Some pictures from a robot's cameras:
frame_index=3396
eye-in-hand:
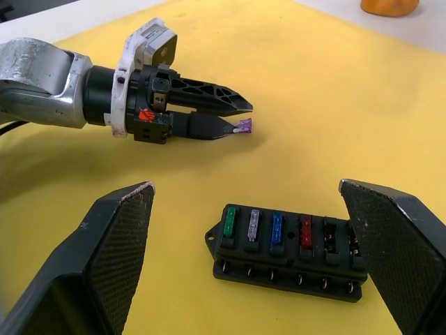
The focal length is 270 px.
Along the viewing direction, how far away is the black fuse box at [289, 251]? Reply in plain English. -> The camera is 0.170 m from the black fuse box at [289, 251].
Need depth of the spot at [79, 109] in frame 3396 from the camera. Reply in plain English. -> 0.228 m from the camera.
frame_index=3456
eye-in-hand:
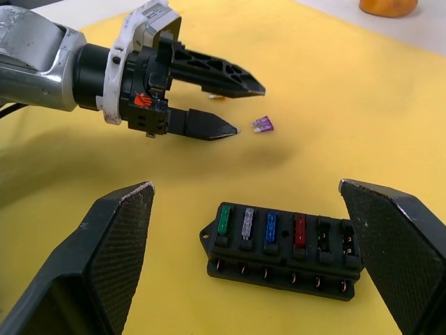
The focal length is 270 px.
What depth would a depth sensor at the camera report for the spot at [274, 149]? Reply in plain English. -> Approximately 0.252 m.
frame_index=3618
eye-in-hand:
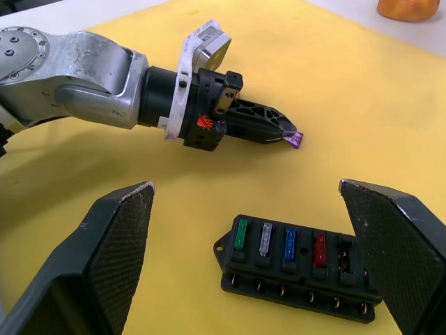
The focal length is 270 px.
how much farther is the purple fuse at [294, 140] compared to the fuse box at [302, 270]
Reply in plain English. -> That's about 0.093 m.
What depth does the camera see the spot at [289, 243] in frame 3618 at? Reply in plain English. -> I'd say 0.171 m.
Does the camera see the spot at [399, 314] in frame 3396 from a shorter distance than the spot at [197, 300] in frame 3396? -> Yep
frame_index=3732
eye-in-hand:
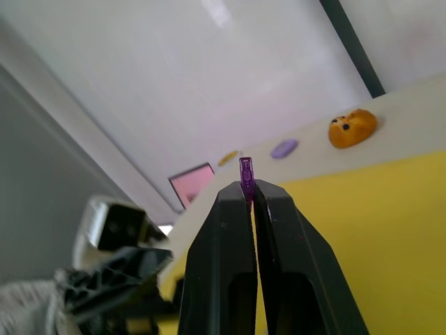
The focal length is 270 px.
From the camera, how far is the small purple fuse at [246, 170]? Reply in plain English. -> It's about 0.099 m away.
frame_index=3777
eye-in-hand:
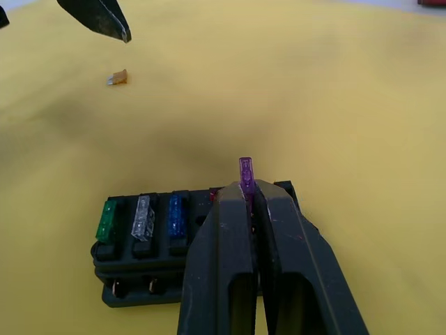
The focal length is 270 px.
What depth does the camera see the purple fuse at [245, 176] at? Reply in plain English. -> It's about 0.097 m away.
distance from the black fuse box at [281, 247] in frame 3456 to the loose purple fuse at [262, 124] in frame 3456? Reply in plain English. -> I'd say 0.137 m.
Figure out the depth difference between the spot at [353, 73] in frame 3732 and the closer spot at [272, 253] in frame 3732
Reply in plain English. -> It's 0.705 m farther away.
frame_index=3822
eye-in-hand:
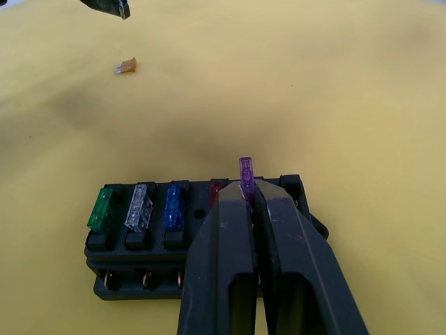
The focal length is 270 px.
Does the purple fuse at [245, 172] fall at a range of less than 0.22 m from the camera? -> Yep
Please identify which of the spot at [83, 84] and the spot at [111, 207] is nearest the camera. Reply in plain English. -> The closer one is the spot at [111, 207].
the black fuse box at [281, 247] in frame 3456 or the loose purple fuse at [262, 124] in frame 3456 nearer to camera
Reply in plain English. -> Going with the black fuse box.
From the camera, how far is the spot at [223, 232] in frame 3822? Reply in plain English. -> I'd say 0.065 m.
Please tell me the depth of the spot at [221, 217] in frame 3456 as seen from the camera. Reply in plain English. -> 0.182 m or so.
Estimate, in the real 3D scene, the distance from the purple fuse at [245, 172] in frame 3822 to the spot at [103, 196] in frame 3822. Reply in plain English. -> Estimated: 0.069 m.
